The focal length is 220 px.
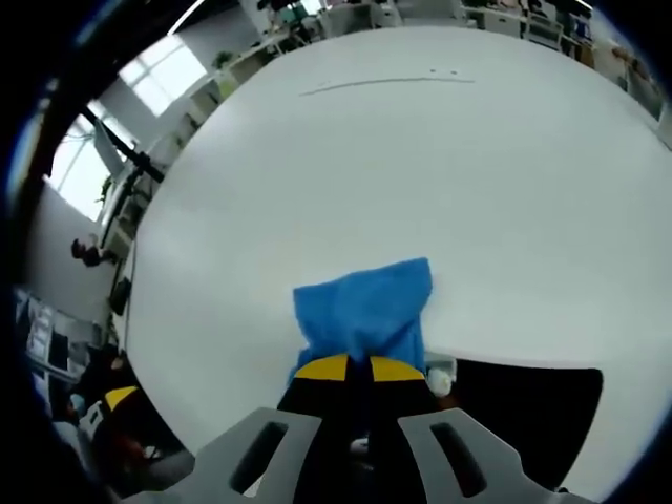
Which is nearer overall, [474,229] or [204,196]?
[474,229]

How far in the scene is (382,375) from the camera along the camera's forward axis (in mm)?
86

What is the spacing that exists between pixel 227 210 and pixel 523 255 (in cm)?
31.0

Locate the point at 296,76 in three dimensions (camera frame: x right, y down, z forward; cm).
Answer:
(-12.8, -44.9, 40.2)

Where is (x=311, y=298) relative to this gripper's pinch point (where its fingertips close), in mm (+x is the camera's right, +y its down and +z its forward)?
(-34, -29, 7)

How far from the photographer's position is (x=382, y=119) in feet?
0.73

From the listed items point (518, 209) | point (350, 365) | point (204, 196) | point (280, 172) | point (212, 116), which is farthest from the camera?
point (212, 116)

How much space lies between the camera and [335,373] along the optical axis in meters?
0.09

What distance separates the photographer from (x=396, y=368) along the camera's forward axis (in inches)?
3.60

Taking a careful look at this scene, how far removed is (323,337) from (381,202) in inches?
4.54

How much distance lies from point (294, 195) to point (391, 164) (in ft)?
0.33

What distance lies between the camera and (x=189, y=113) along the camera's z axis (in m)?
2.83

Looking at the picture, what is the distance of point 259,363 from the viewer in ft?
0.51

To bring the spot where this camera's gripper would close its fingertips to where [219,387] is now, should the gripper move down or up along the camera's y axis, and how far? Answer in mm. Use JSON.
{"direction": "down", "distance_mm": 69}

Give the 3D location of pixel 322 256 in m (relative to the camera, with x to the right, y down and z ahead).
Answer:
(-0.020, 0.000, 0.174)

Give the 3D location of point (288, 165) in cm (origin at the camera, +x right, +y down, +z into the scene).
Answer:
(-7.0, -10.7, 23.7)

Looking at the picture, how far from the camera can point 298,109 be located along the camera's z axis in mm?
298

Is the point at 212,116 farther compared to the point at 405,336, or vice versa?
the point at 212,116

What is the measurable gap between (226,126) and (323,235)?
0.45m

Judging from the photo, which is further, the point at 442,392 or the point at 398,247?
the point at 398,247

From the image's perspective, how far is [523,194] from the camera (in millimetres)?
138

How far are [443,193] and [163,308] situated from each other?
14.57 inches

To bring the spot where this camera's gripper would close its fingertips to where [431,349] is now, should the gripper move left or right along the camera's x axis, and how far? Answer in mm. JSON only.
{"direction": "right", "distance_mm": 41}

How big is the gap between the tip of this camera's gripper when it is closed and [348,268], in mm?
60

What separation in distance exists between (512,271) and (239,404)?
24.3cm

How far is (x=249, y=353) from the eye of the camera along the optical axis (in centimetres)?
16.2

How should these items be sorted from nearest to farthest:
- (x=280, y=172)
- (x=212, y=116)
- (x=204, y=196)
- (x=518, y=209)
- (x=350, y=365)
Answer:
(x=350, y=365)
(x=518, y=209)
(x=280, y=172)
(x=204, y=196)
(x=212, y=116)
